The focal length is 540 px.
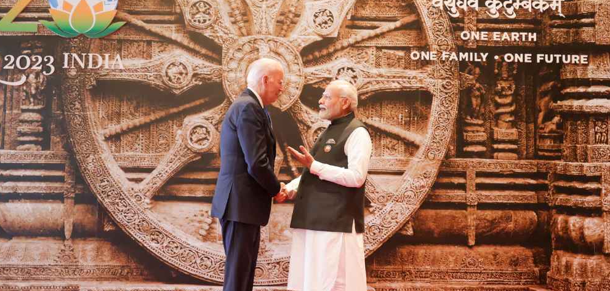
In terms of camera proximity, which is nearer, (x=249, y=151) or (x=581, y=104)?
(x=249, y=151)

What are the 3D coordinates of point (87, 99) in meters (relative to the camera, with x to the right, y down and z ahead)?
(-1.61, -0.34, 3.93)

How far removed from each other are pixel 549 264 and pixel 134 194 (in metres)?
3.16

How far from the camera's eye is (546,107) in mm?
4239

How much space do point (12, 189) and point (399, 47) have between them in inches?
122

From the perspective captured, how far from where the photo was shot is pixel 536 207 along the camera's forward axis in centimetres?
426

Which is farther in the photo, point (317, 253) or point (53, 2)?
point (53, 2)

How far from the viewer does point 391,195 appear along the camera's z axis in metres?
4.07

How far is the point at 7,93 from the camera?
3964 mm

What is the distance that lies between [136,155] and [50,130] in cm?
66

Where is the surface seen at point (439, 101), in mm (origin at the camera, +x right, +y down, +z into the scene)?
(1008, -333, 4115)

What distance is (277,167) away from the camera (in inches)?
159

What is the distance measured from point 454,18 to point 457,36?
0.15m

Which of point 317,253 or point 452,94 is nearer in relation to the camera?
point 317,253

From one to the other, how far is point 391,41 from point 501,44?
0.82 meters

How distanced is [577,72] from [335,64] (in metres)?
1.79

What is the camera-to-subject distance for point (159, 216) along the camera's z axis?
3.98 m

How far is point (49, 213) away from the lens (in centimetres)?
394

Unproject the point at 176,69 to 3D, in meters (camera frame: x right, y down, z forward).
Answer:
(-0.96, -0.56, 3.98)

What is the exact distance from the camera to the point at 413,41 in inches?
167

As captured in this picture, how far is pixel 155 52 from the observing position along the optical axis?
159 inches
